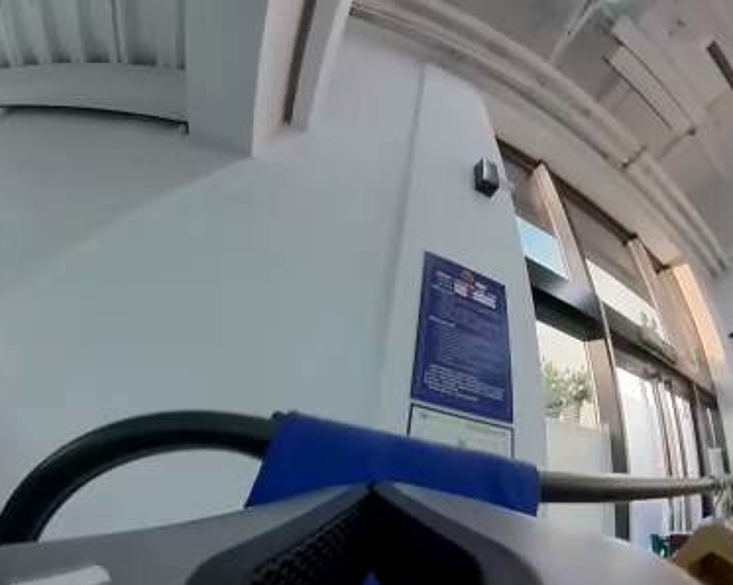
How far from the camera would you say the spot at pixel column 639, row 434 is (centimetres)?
130cm
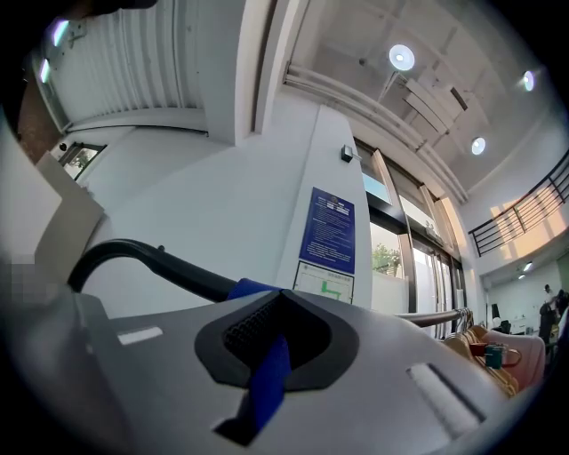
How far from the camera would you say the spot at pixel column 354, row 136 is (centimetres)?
230cm
